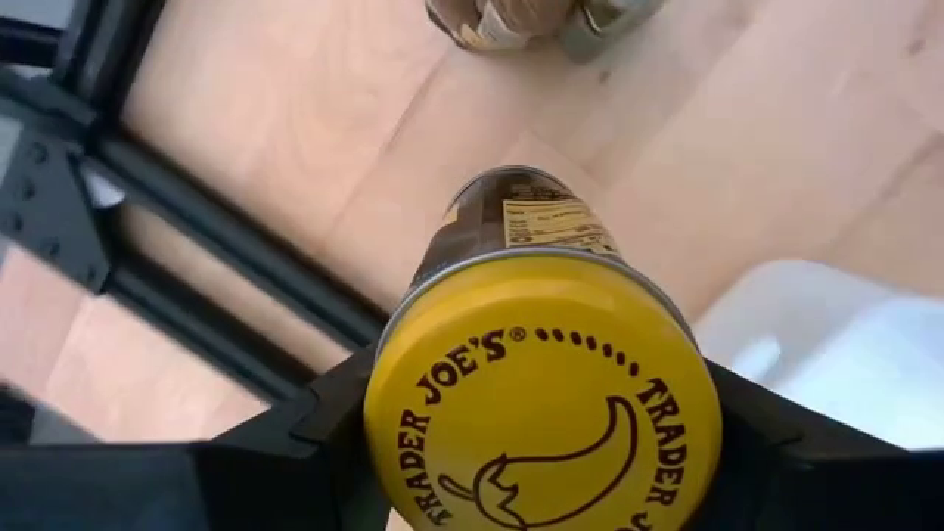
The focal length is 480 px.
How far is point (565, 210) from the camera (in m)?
0.095
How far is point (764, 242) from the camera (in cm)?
21.3
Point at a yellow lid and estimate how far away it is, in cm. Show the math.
Pixel: (542, 412)
Edges: (368, 393), (714, 393)
Size in pixels = 714 - 368 = 346 px
Physical size ≈ 4.5 cm
Depth = focal length · physical size / size in pixels = 480 · 4.5 / 346 = 6.2 cm
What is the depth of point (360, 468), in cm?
6.8
